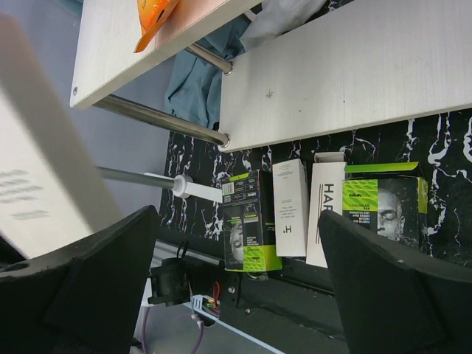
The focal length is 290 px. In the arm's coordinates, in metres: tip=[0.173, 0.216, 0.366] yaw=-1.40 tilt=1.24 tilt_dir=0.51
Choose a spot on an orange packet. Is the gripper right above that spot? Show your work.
Orange packet: at (155, 11)
Where the gripper would land: (406, 233)
Error right in the picture ~ -0.056 m
Error up in the picture ~ 0.151 m
Picture right, in the arm's axes = (cos(yaw), sin(yaw)) = (cos(-1.40), sin(-1.40)) = (0.170, -0.985)
Picture up, in the arm's axes = (-sin(yaw), cos(yaw)) = (0.985, 0.170)
Move = error right * picture right + error up * picture up = -0.056 * (0.170, -0.985) + 0.151 * (0.985, 0.170) = (0.139, 0.081) m
Target = tip + move = (0.173, 0.216) + (0.139, 0.081) = (0.312, 0.297) m
Distance to move = sqrt(0.139**2 + 0.081**2) = 0.161 m
Lined up (within 0.02 m)? 0.161 >= 0.02, so no
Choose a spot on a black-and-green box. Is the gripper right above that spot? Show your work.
Black-and-green box: at (248, 192)
Where the gripper would land: (406, 233)
Error right in the picture ~ -0.254 m
Error up in the picture ~ 0.087 m
Picture right, in the arm's axes = (cos(yaw), sin(yaw)) = (cos(-1.40), sin(-1.40)) = (0.170, -0.985)
Picture up, in the arm's axes = (-sin(yaw), cos(yaw)) = (0.985, 0.170)
Move = error right * picture right + error up * picture up = -0.254 * (0.170, -0.985) + 0.087 * (0.985, 0.170) = (0.043, 0.265) m
Target = tip + move = (0.173, 0.216) + (0.043, 0.265) = (0.216, 0.481) m
Distance to move = sqrt(0.043**2 + 0.265**2) = 0.268 m
Lined up (within 0.02 m)? 0.268 >= 0.02, so no
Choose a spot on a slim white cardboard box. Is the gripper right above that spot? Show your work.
Slim white cardboard box: at (290, 188)
Where the gripper would land: (406, 233)
Error right in the picture ~ -0.173 m
Error up in the picture ~ 0.085 m
Picture right, in the arm's axes = (cos(yaw), sin(yaw)) = (cos(-1.40), sin(-1.40)) = (0.170, -0.985)
Picture up, in the arm's axes = (-sin(yaw), cos(yaw)) = (0.985, 0.170)
Move = error right * picture right + error up * picture up = -0.173 * (0.170, -0.985) + 0.085 * (0.985, 0.170) = (0.054, 0.185) m
Target = tip + move = (0.173, 0.216) + (0.054, 0.185) = (0.227, 0.401) m
Distance to move = sqrt(0.054**2 + 0.185**2) = 0.193 m
Lined up (within 0.02 m)? 0.193 >= 0.02, so no
